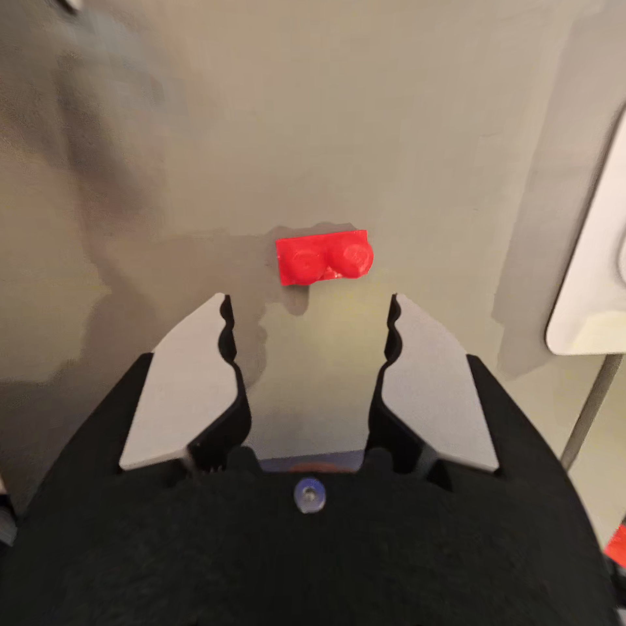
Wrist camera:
What distance separates the spot at pixel [335, 413] from the camera? Use a full sentence. -> In camera coordinates, the spot at pixel [335, 413] has a depth of 25.0 cm.
How much farther into the scene does the spot at pixel [294, 413] lie than the spot at pixel [19, 125]? Use a full sentence. -> How much farther the spot at pixel [294, 413] is than the spot at pixel [19, 125] from the camera: 9.5 cm.
Please report the distance between the lens and the block @ [321, 257]. Use a full sentence. -> Looking through the camera, the block @ [321, 257] is about 16.4 cm away.
